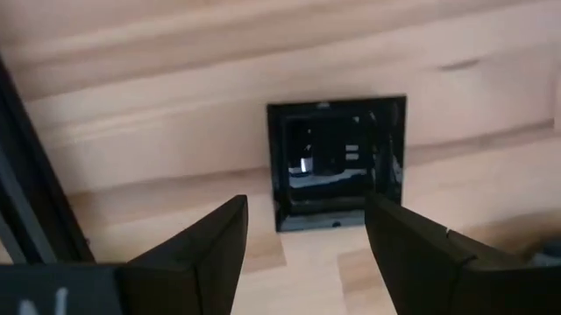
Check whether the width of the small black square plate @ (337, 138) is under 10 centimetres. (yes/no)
yes
